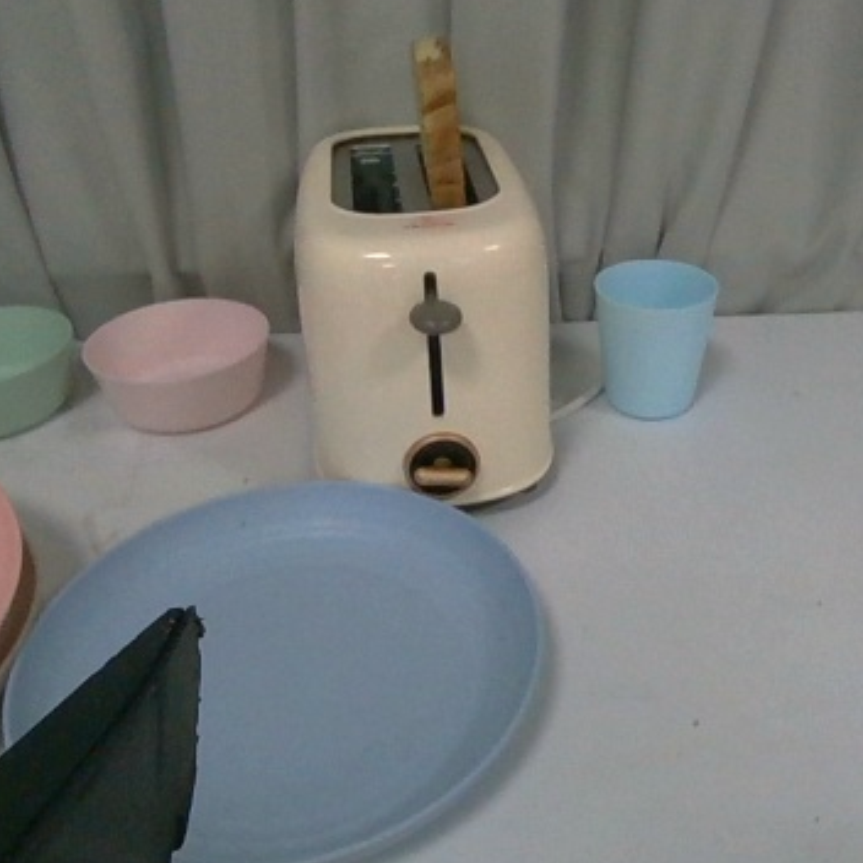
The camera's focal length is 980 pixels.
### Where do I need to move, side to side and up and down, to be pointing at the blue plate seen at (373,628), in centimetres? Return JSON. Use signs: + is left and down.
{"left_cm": 6.1, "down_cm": 26.2}

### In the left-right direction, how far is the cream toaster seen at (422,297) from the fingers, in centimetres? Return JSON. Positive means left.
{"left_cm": 3.7}

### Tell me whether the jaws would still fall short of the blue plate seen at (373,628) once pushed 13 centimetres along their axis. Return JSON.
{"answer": true}

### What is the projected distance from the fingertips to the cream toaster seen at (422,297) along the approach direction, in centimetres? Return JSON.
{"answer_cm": 35.5}

